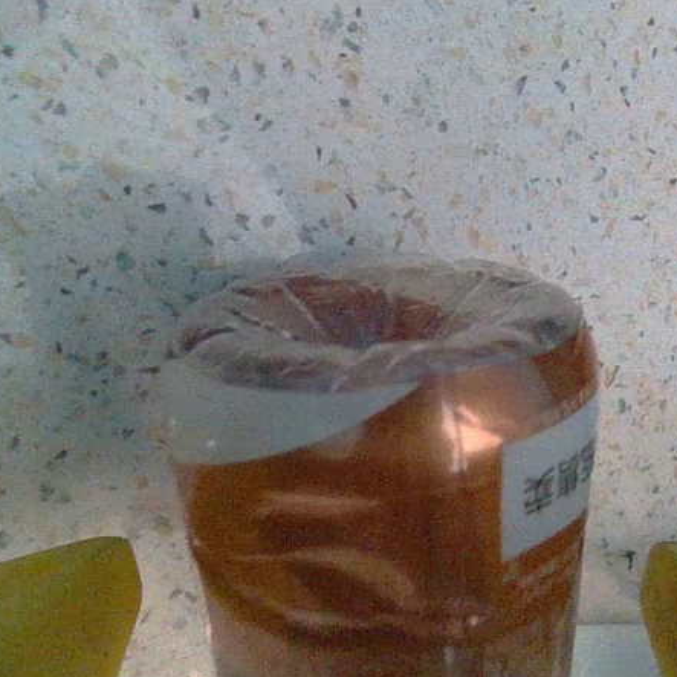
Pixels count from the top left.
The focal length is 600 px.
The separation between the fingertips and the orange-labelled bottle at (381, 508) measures 0.03 meters.
